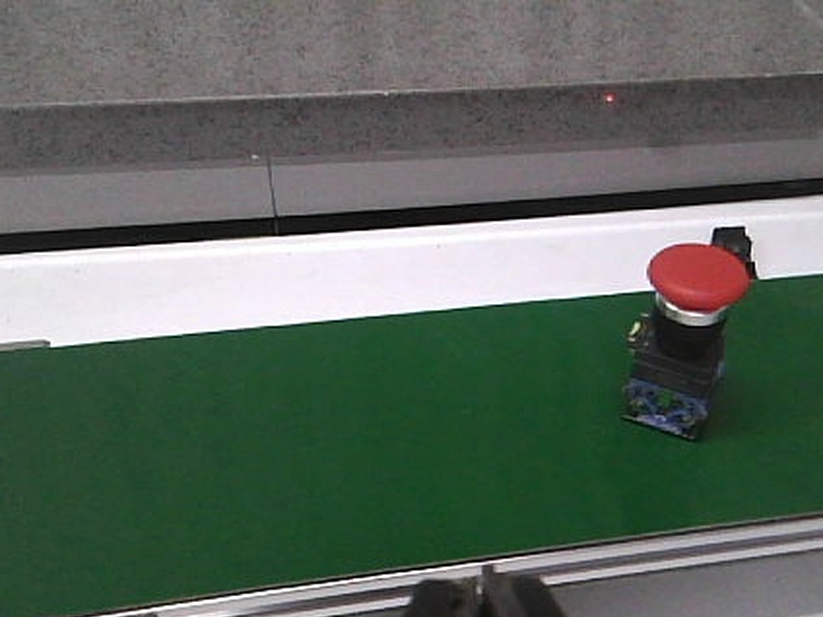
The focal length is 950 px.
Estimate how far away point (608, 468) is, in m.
0.386
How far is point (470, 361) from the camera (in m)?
0.430
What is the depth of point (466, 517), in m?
0.367
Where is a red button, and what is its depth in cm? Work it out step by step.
Pixel: (695, 276)
Edge pixels: (649, 278), (750, 278)
Apparent span = 750 - 649 = 101 px
Real span ≈ 3.7 cm
Depth = focal length * real span / apparent span = 950 * 3.7 / 101 = 34.8 cm
